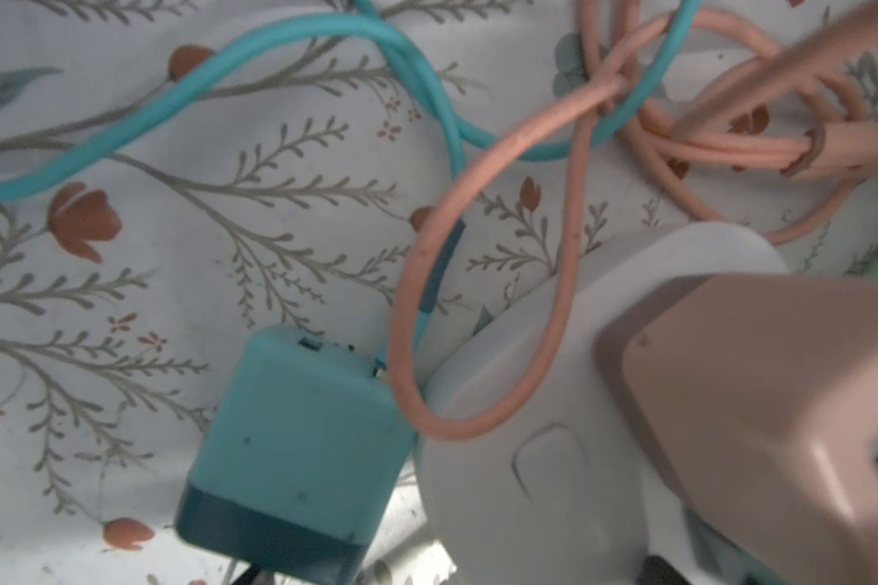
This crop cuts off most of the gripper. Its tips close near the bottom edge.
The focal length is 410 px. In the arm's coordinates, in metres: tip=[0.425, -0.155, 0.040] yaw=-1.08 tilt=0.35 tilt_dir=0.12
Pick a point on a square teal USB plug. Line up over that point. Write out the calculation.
Square teal USB plug: pixel (303, 454)
Where the gripper would land: (451, 584)
Gap right in the picture ≈ -0.031 m
Gap up in the picture ≈ 0.031 m
Picture right, in the arm's axes = (cos(yaw), sin(yaw)) = (cos(-1.08), sin(-1.08)) = (0.471, -0.882)
Picture up, in the arm's axes = (-sin(yaw), cos(yaw)) = (0.882, 0.471)
Move = gap right × picture right + gap up × picture up = -0.031 × (0.471, -0.882) + 0.031 × (0.882, 0.471) = (0.013, 0.042) m
New position = tip + move = (0.425, -0.155) + (0.013, 0.042) = (0.438, -0.113) m
Distance to move = √(0.013² + 0.042²) = 0.044 m
Lined up before the move (within 0.02 m)? 0.044 ≥ 0.02, so no
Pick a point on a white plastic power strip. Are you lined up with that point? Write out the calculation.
White plastic power strip: pixel (549, 504)
Where the gripper would land: (451, 584)
Gap right in the picture ≈ 0.022 m
Gap up in the picture ≈ 0.018 m
Picture right, in the arm's axes = (cos(yaw), sin(yaw)) = (cos(-1.08), sin(-1.08)) = (0.471, -0.882)
Picture up, in the arm's axes = (-sin(yaw), cos(yaw)) = (0.882, 0.471)
Move = gap right × picture right + gap up × picture up = 0.022 × (0.471, -0.882) + 0.018 × (0.882, 0.471) = (0.026, -0.011) m
New position = tip + move = (0.425, -0.155) + (0.026, -0.011) = (0.451, -0.166) m
Distance to move = √(0.026² + (-0.011)²) = 0.028 m
Lined up (within 0.02 m)? 0.028 ≥ 0.02, so no
